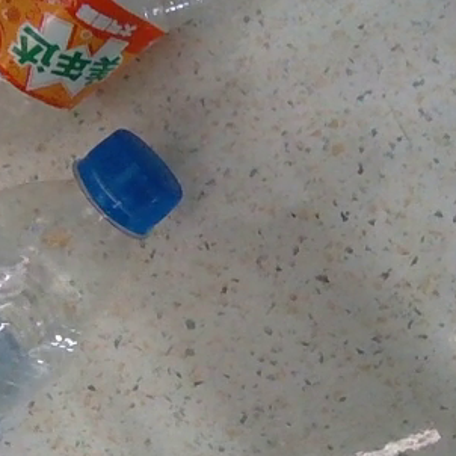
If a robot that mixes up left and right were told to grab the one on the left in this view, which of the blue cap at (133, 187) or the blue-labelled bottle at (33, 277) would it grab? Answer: The blue cap.
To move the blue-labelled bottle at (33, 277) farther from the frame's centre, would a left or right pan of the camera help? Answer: Right.
